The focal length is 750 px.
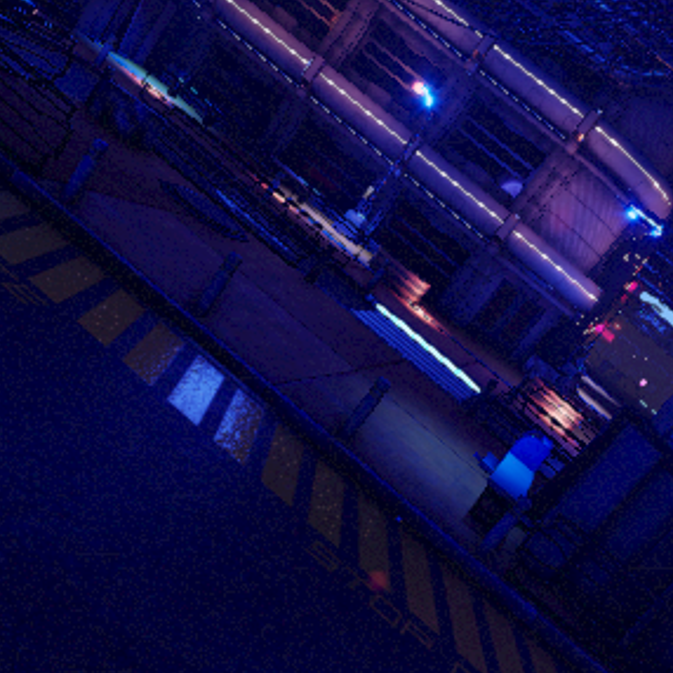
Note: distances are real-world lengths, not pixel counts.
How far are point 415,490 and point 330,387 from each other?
261cm

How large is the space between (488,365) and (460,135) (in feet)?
32.2

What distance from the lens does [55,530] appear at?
6.10m

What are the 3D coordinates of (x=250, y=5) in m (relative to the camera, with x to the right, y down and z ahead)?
(-3.01, -12.68, 32.17)

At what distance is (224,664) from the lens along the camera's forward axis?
5.80 metres

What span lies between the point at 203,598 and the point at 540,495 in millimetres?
8129

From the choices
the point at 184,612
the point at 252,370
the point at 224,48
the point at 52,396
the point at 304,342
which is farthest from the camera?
the point at 224,48

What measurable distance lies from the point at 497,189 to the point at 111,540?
2579 centimetres

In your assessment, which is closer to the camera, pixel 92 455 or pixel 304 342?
pixel 92 455

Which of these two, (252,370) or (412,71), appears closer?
(252,370)

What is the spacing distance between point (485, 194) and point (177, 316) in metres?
19.9

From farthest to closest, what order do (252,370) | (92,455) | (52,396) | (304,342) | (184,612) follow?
1. (304,342)
2. (252,370)
3. (52,396)
4. (92,455)
5. (184,612)

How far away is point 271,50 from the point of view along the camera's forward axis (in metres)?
31.8

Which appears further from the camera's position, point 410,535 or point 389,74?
point 389,74

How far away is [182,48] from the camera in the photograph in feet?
112

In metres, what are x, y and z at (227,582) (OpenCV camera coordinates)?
(-0.94, 2.22, 6.75)

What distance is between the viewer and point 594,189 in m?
28.7

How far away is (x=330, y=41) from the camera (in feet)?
104

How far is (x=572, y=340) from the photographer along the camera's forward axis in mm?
36301

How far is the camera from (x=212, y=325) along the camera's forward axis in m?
11.8

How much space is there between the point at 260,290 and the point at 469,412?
5.72 m

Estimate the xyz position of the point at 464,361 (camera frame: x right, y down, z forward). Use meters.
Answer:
(4.21, 0.86, 23.94)

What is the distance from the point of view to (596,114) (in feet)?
89.6
